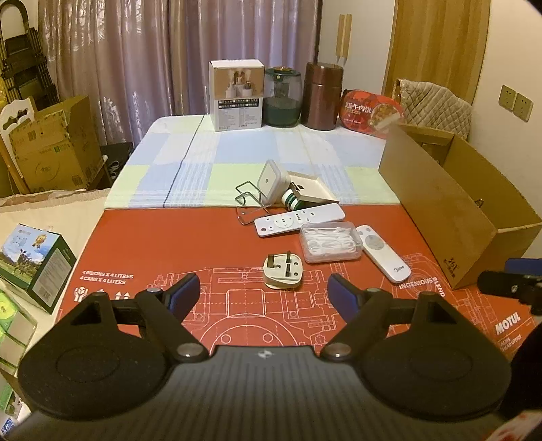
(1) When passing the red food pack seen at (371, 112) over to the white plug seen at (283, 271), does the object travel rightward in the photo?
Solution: no
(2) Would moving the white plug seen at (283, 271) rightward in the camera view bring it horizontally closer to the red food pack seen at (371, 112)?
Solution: yes
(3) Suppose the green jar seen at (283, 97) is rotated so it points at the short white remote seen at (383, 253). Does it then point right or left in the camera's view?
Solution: right
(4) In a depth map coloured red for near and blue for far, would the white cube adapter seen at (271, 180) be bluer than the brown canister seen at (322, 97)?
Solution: no
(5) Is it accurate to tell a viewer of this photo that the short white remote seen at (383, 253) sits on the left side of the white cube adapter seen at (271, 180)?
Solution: no
